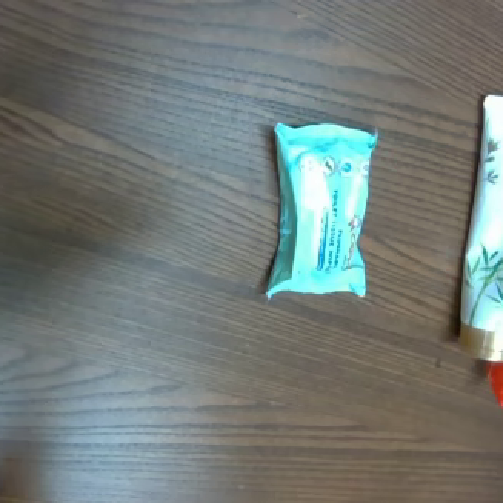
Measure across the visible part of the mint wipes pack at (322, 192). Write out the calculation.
Real size ≈ 12.2 cm
Opposite edges: (318, 292), (326, 124)
Size in pixels = √((326 − 318)² + (292 − 124)²) = 168 px
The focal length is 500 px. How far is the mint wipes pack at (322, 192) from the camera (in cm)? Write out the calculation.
Depth = focal length × real size ÷ size in pixels = 500 × 12.2 ÷ 168 = 36.3 cm
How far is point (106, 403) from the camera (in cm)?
38.4
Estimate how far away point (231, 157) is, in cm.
35.7
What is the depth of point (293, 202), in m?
0.354
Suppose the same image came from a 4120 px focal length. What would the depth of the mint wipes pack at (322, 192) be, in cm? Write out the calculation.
Depth = focal length × real size ÷ size in pixels = 4120 × 12.2 ÷ 168 = 299.2 cm
